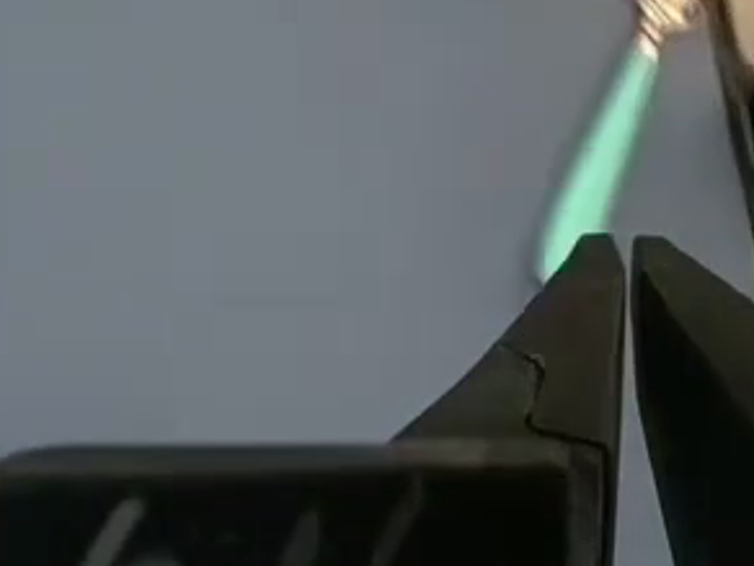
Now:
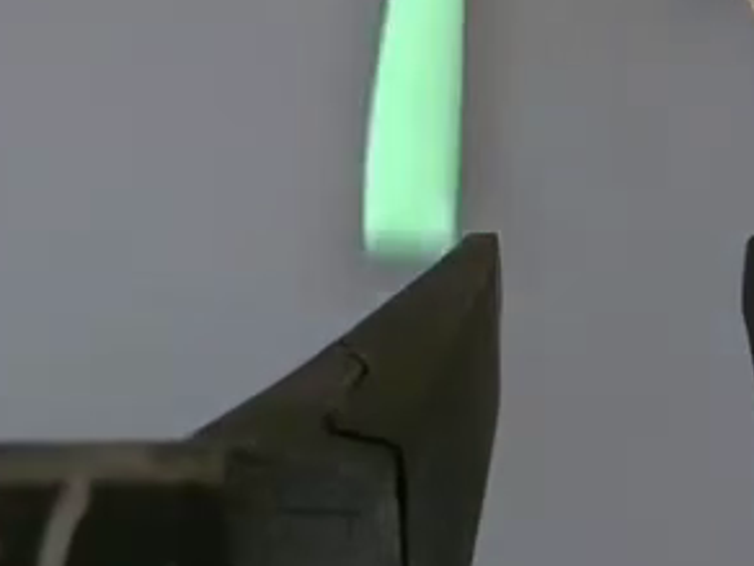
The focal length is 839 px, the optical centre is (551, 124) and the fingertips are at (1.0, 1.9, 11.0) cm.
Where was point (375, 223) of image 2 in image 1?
[544, 271]
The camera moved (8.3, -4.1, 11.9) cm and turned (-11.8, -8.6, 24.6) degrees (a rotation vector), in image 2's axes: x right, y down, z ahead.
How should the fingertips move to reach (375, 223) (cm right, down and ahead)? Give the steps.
Same point in image 1: (544, 271)
Lens distortion: small
With the camera's turn undone = (544, 271) rotated by (11.8, 8.6, -24.6) degrees = (692, 65)
Shift in x = 692 - 375 = 317 px
Pixels from centre = 692 - 551 = 141 px
Depth = (focal length * move right - pixels from centre * move ahead) / shift = (839 * 8.3 - 141 * 11.9) / 317 = (6963.7 - 1677.9) / 317 = 5285.8 / 317 = 16.7 cm
Right of the camera = (x - centre x) * depth / focal length = (375 - 551) * 16.7 / 839 = -3.5 cm
Down from the camera = (y - centre y) * depth / focal length = (223 - 124) * 16.7 / 839 = 2.0 cm
From the fingertips = (right, down, depth) - fingertips = (-3.5, 2.0, 16.7) - (1.0, 1.9, 11.0) = (-4.5, 0.1, 5.7) cm
Would the fingertips close on that exact spot? no
